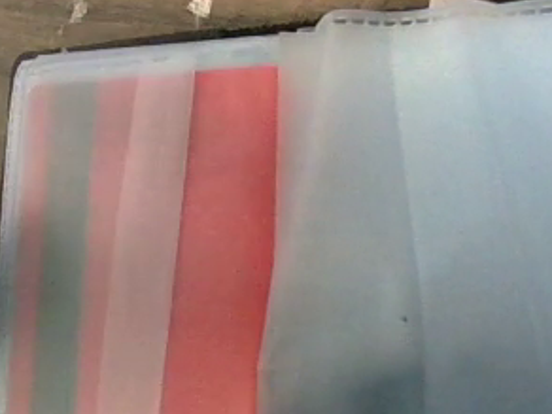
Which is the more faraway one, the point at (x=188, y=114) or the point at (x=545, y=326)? the point at (x=188, y=114)
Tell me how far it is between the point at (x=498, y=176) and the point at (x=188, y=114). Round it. 2 inches
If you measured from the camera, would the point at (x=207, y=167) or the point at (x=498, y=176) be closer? the point at (x=498, y=176)
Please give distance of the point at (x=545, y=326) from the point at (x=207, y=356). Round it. 2 inches
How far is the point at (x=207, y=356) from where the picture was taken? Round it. 4 inches
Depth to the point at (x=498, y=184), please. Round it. 3 inches
